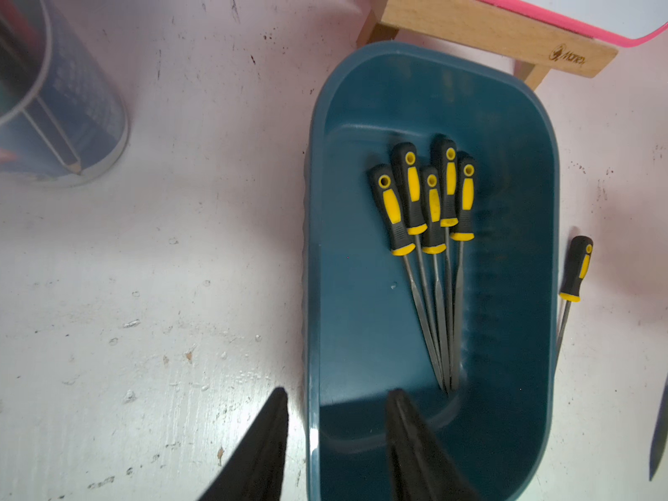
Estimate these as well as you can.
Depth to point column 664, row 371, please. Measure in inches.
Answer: ~14.1 in
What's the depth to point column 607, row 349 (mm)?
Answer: ~313 mm
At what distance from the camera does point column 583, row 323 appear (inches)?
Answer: ~11.7 in
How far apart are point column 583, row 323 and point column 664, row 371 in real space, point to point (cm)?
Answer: ~18.7 cm
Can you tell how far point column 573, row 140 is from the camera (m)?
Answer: ~0.279 m
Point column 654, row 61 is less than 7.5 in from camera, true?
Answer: no
